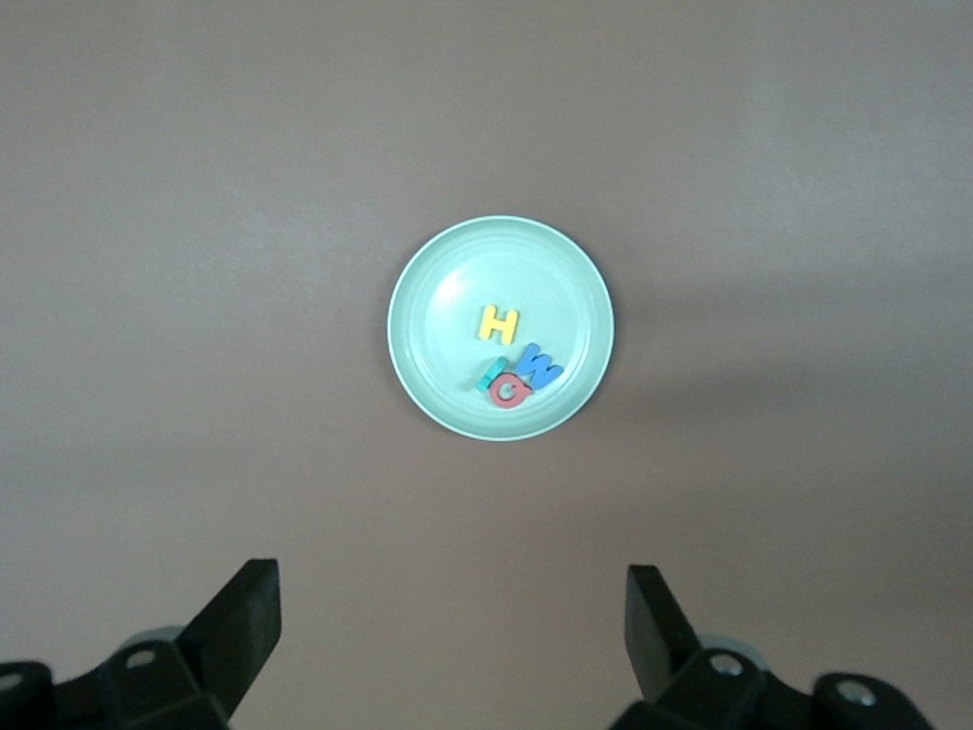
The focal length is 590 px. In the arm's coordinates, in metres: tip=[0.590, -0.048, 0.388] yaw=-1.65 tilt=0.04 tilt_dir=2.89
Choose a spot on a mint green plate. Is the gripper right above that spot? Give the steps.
Mint green plate: at (508, 262)
Going straight down, the gripper lands at: (483, 385)
Error right in the image ≈ 0.024 m
Error up in the image ≈ 0.111 m
Image right, in the arm's axes = (cos(yaw), sin(yaw)) = (cos(-1.65), sin(-1.65)) = (-0.079, -0.997)
Image up, in the arm's axes = (-sin(yaw), cos(yaw)) = (0.997, -0.079)
Move = error right × image right + error up × image up = 0.024 × (-0.079, -0.997) + 0.111 × (0.997, -0.079) = (0.109, -0.033) m
New position = tip + move = (0.590, -0.048) + (0.109, -0.033) = (0.699, -0.081) m
Distance to move = √(0.109² + (-0.033)²) = 0.114 m
Lined up (within 0.02 m)? 0.114 ≥ 0.02, so no
